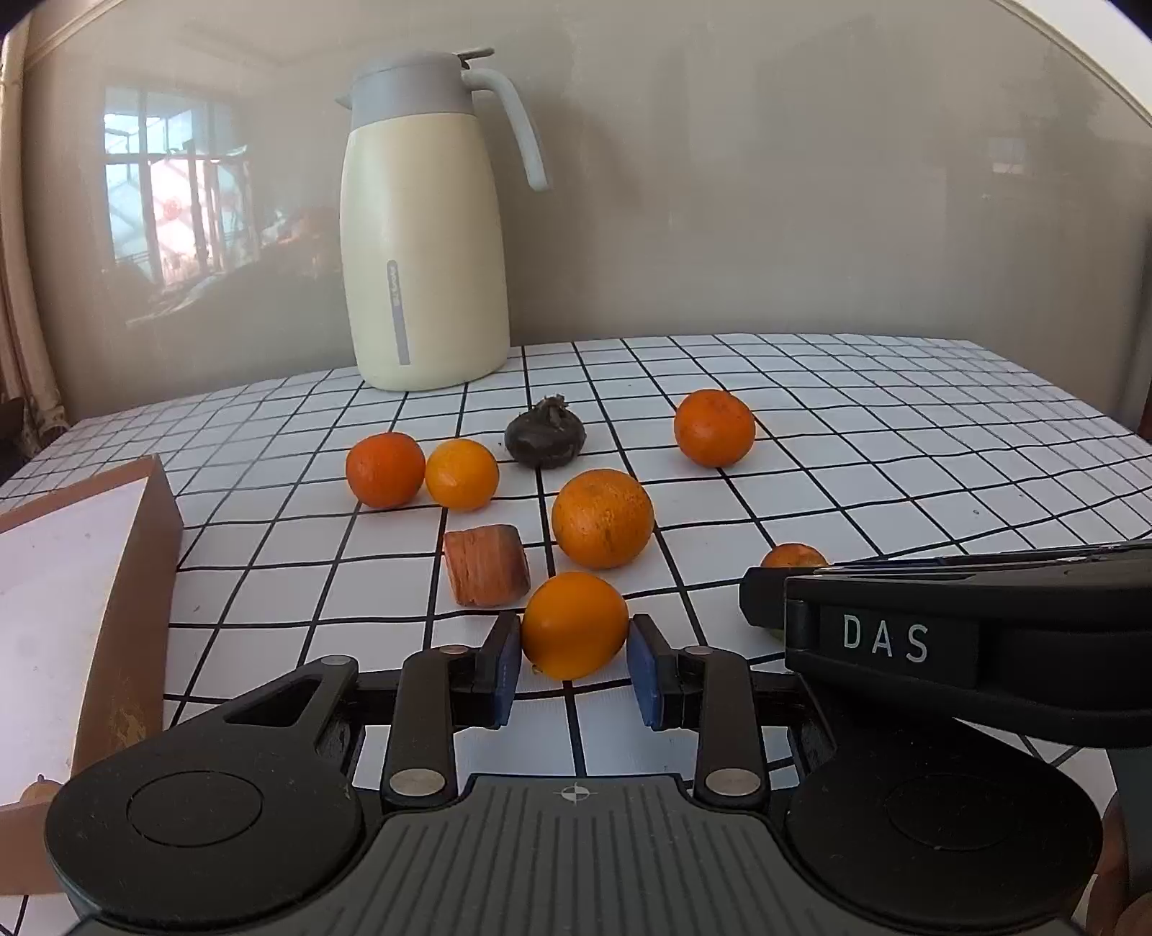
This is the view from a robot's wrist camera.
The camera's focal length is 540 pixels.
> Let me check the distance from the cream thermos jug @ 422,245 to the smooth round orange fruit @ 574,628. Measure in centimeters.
~32.0 cm.
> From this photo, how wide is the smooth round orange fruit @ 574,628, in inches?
~1.2 in.
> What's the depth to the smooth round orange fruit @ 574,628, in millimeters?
~146 mm.
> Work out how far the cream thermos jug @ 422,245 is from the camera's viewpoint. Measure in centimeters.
~35.1 cm.
